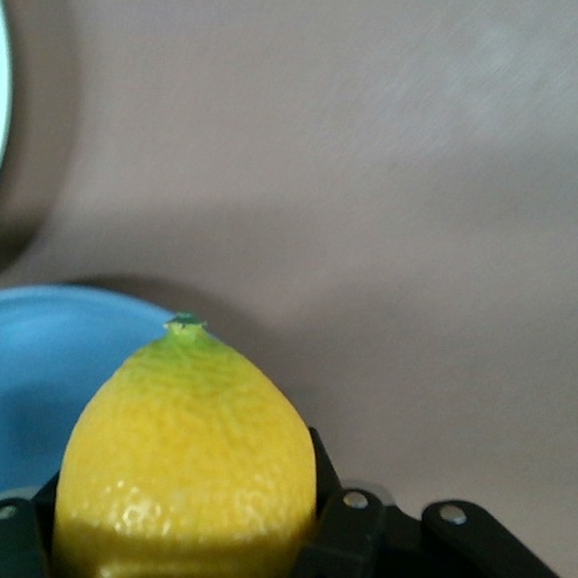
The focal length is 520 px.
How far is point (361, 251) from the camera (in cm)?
19.7
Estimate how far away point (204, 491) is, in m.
0.096
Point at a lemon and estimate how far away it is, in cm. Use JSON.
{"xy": [188, 467], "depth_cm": 9.8}
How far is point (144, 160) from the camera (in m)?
0.199
